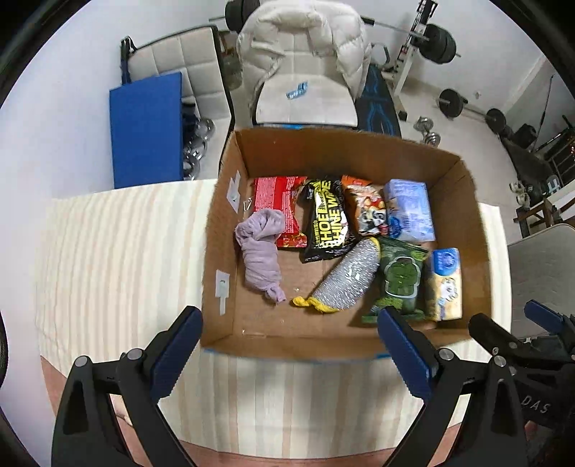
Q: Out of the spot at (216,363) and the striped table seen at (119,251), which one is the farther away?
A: the striped table seen at (119,251)
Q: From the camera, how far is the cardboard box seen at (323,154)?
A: 11.3 inches
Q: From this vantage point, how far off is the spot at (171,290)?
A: 12.5 inches
